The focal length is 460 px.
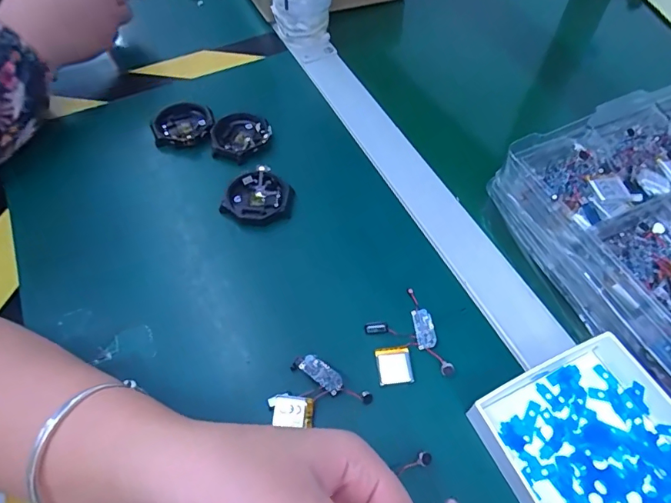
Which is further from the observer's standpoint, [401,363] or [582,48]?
[582,48]

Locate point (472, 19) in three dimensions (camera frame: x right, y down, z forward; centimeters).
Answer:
(27.9, -47.1, 93.9)

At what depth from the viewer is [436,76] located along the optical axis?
101.2 cm

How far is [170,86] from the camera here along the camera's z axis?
458mm

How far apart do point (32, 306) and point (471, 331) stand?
300mm

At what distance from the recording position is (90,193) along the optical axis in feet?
1.250

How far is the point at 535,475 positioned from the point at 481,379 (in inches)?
2.31

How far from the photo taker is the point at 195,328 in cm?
31.1

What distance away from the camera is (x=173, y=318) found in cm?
31.3

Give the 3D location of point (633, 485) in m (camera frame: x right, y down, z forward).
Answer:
(0.163, 0.128, 0.253)

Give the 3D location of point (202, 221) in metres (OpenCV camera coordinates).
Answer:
(-0.104, -0.023, 0.362)

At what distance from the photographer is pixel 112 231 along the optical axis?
1.172 ft

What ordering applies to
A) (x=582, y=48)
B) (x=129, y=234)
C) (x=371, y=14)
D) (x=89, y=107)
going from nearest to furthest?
(x=129, y=234)
(x=89, y=107)
(x=371, y=14)
(x=582, y=48)

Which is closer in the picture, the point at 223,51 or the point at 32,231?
the point at 32,231

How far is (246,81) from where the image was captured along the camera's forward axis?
0.473 meters

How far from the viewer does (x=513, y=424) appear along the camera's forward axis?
0.275m

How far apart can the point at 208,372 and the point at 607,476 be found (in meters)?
0.239

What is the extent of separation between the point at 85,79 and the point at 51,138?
9.3 cm

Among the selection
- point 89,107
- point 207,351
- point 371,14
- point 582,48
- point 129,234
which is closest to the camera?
point 207,351

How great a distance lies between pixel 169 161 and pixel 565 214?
316 mm

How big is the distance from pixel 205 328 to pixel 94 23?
0.368 metres

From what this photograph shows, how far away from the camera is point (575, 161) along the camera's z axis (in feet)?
1.064

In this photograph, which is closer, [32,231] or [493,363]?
[493,363]
